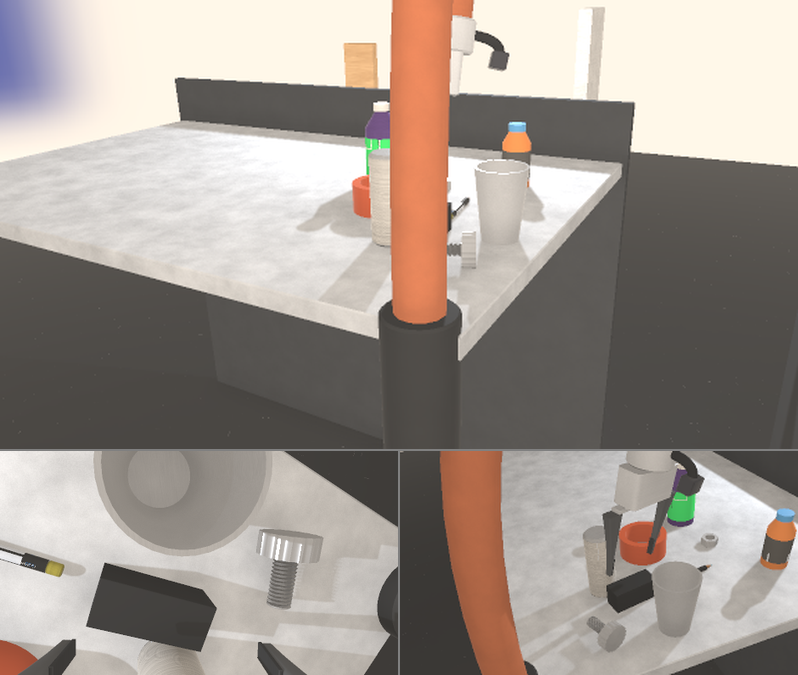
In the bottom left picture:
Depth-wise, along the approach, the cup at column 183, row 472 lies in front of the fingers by 7.3cm.
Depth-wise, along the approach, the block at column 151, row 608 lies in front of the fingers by 4.3cm.
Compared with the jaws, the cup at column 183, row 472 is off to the right.
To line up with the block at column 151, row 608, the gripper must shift left.
